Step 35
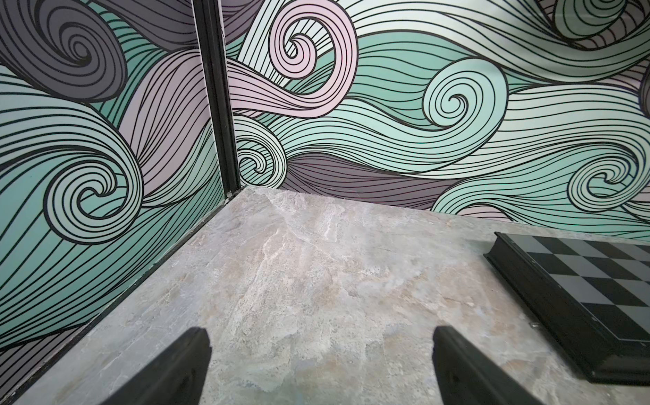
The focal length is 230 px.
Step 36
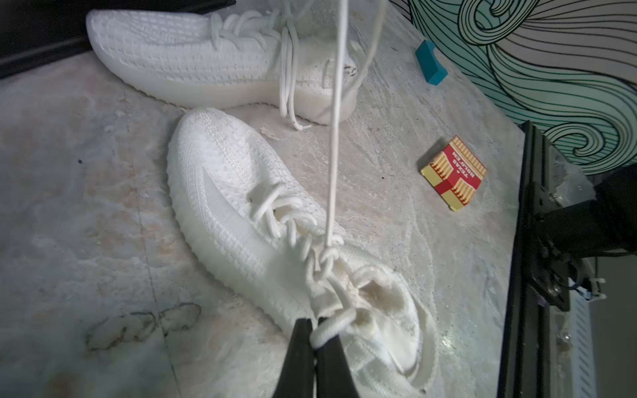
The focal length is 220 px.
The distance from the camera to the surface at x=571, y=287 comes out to 30 cm.
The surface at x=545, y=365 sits 25 cm from the camera.
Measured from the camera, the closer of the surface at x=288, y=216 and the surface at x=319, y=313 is the surface at x=319, y=313.
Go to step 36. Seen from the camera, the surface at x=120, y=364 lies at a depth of 13 cm.
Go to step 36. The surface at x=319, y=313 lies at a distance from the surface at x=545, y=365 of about 31 cm.
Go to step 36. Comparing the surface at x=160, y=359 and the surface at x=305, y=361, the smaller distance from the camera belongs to the surface at x=305, y=361.
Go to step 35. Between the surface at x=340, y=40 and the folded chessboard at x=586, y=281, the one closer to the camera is the folded chessboard at x=586, y=281.
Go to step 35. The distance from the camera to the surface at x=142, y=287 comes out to 31 cm.
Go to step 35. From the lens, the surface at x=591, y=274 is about 28 cm away.
